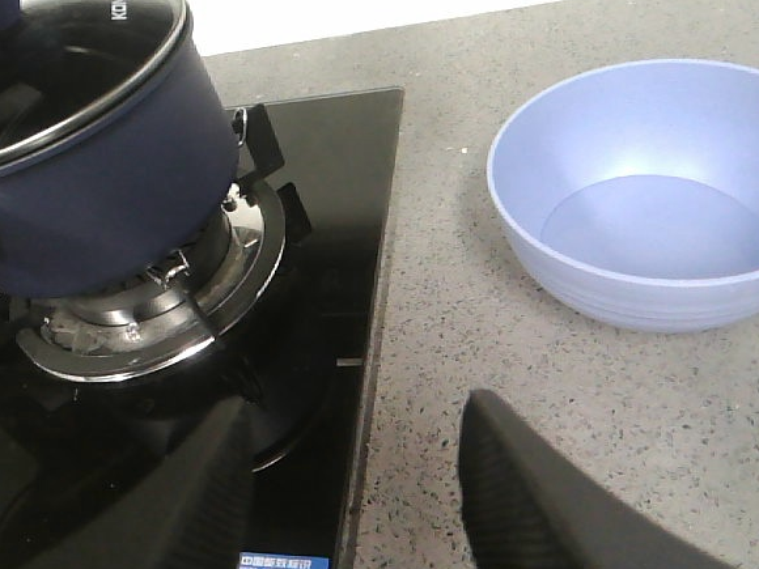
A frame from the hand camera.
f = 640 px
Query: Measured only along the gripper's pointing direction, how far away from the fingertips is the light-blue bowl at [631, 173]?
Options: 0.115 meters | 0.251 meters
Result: 0.251 meters
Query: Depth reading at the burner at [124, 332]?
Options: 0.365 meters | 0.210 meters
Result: 0.365 meters
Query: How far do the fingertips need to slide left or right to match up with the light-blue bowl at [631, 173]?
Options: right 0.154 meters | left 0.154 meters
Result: right 0.154 meters
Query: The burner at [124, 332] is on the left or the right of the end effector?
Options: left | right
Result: left
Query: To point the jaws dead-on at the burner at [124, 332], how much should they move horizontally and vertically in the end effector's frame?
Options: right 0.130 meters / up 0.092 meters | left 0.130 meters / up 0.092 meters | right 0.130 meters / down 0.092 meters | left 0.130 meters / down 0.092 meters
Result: left 0.130 meters / down 0.092 meters
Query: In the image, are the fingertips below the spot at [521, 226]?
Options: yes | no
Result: yes
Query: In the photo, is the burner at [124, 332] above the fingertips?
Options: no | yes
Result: yes
